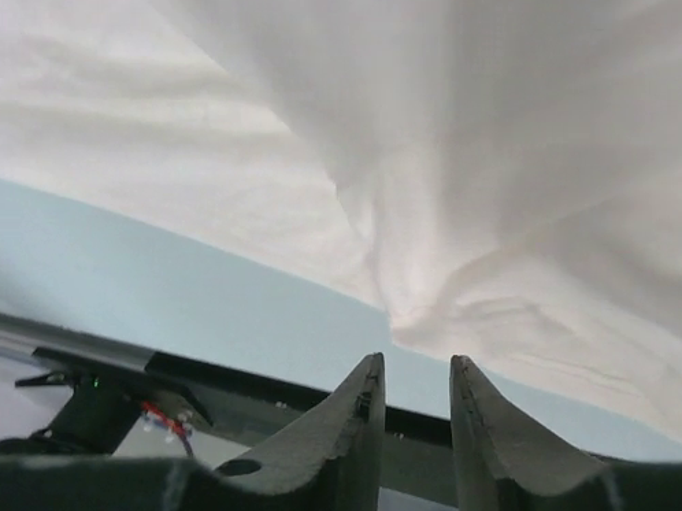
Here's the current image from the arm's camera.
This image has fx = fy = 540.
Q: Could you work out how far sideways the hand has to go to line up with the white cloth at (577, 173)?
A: 1.8 inches right.
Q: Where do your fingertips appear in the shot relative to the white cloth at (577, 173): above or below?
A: Below.
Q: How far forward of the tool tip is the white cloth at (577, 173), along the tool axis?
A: 1.6 inches.
